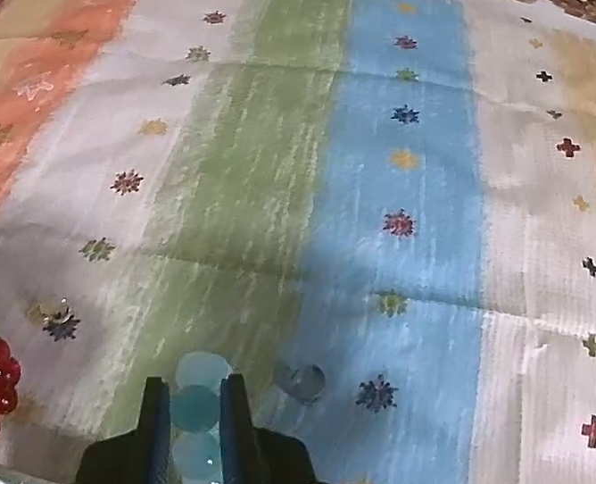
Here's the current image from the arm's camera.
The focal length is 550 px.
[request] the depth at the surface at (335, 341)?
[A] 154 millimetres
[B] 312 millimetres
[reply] B
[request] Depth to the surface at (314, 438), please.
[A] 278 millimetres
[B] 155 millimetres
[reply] A
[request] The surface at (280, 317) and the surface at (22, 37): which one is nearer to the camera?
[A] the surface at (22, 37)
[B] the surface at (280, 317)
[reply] B
